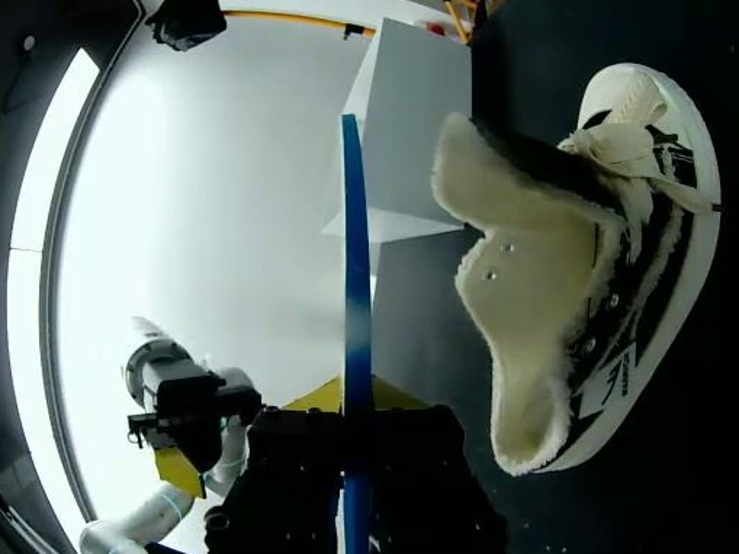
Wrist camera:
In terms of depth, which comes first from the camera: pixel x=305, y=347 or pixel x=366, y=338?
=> pixel x=366, y=338
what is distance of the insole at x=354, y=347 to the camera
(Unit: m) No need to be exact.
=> 0.09
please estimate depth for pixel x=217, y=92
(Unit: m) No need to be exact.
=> 1.35
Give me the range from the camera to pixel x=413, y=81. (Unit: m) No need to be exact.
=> 0.33
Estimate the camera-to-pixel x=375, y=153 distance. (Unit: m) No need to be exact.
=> 0.33
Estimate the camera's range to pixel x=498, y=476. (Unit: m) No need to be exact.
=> 0.21
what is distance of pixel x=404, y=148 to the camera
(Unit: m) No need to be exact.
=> 0.33
